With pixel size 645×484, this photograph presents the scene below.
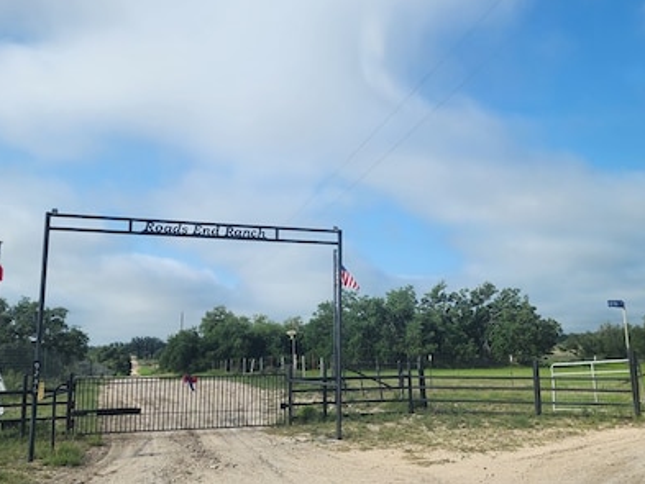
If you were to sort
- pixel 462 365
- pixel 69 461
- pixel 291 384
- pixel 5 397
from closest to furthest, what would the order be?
pixel 69 461, pixel 291 384, pixel 5 397, pixel 462 365

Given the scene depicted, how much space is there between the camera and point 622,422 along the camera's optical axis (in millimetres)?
15831

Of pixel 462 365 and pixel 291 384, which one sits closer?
pixel 291 384

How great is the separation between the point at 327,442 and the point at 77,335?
6401 cm

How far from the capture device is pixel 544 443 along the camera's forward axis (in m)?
12.9

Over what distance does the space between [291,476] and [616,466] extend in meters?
5.17

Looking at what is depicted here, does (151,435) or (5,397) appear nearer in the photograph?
(151,435)

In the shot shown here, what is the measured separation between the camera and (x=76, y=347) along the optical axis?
71.1 metres

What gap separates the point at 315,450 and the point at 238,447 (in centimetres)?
171

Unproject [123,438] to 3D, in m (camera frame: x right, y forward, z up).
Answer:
(-4.64, 15.35, -4.62)

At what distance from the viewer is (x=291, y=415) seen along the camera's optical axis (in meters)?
17.1

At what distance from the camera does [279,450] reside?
514 inches

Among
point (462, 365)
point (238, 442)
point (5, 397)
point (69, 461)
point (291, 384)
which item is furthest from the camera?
point (462, 365)

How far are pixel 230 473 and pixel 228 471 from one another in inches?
6.3

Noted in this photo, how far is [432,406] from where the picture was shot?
65.0 feet

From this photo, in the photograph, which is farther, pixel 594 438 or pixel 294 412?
pixel 294 412

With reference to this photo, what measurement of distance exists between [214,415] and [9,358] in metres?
11.9

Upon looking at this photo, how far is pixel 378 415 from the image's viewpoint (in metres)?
17.9

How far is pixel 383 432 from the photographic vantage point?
49.6ft

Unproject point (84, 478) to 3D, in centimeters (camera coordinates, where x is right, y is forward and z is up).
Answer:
(-386, 1070, -385)

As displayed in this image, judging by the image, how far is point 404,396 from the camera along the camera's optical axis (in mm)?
19542

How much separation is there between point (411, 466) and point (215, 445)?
191 inches

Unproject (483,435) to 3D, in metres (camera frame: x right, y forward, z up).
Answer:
(3.60, 14.15, -4.32)
